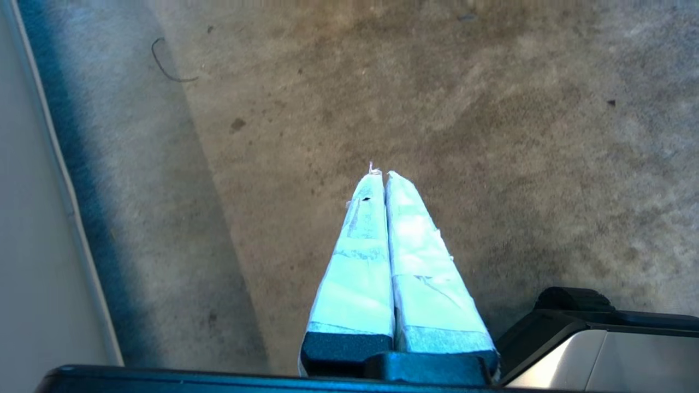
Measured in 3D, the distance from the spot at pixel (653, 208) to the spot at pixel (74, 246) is 33.7 inches.
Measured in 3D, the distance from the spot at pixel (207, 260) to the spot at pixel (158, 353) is 6.8 inches.
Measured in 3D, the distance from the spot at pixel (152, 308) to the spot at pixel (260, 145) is 12.8 inches.
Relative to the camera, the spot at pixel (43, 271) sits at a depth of 14.2 inches.
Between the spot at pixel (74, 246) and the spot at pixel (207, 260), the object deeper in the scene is the spot at pixel (207, 260).
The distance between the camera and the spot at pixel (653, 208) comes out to 23.2 inches.
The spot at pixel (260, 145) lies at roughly 23.5 inches from the camera.
